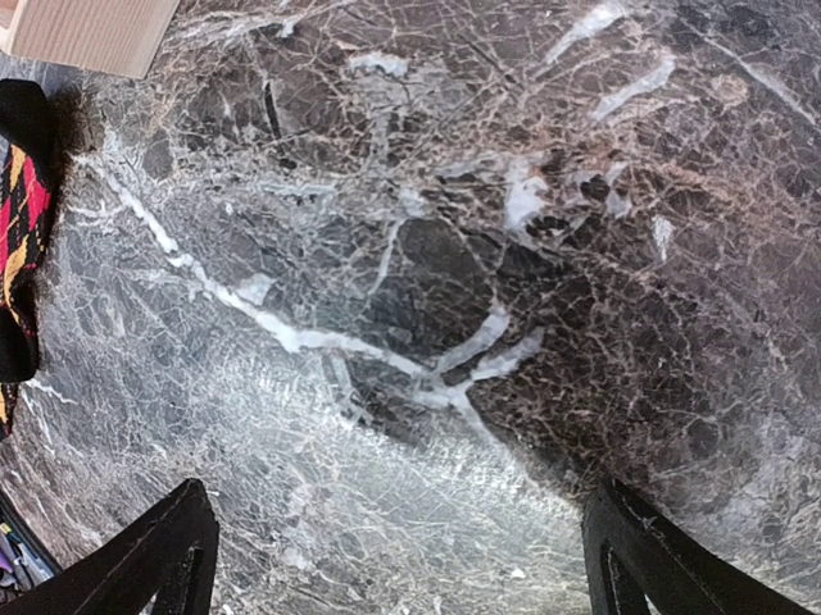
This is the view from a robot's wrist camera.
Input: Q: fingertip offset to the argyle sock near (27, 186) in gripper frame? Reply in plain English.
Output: Looks like 17.6 cm left, 7.4 cm up and 9.8 cm forward.
